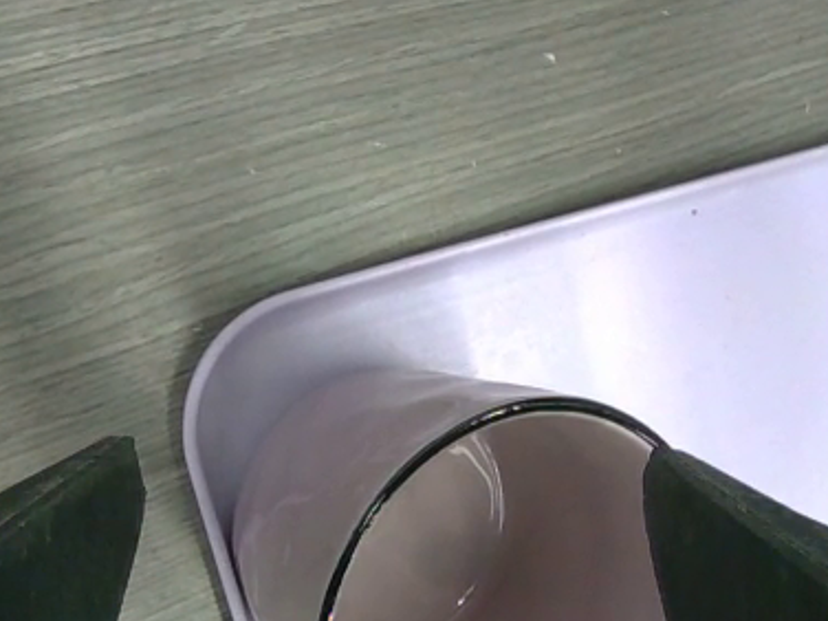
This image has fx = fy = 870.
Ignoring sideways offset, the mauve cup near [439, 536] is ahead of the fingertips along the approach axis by 1.4 in.
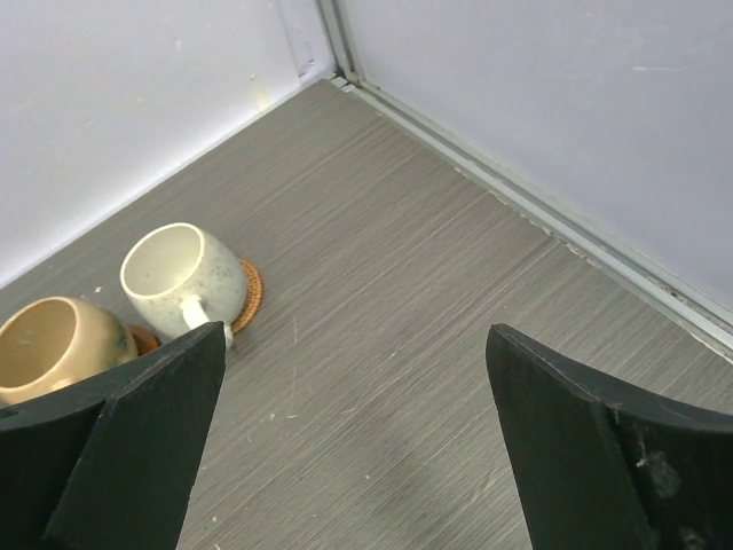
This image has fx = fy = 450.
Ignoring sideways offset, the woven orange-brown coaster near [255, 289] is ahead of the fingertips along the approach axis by 7.8 in.
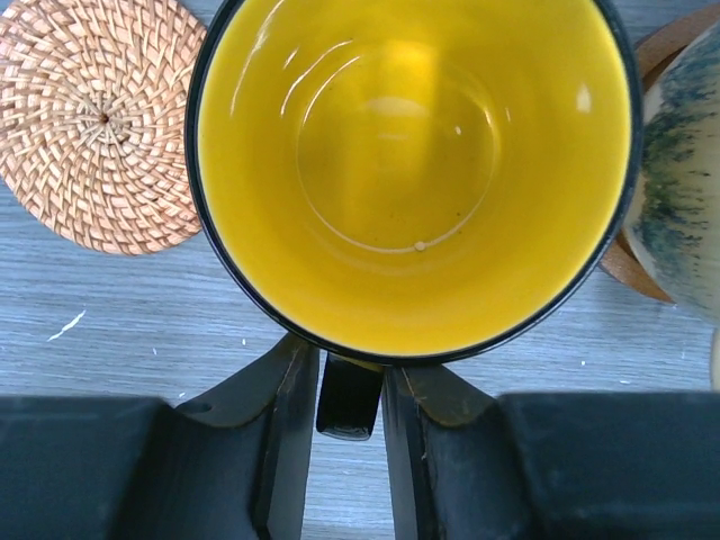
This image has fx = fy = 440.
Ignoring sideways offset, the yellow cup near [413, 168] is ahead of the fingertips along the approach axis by 1.0 in.
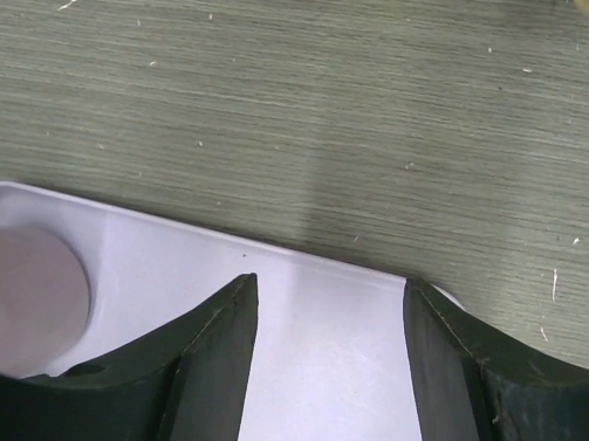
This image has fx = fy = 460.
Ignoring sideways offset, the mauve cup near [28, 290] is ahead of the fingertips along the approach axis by 1.6 in.
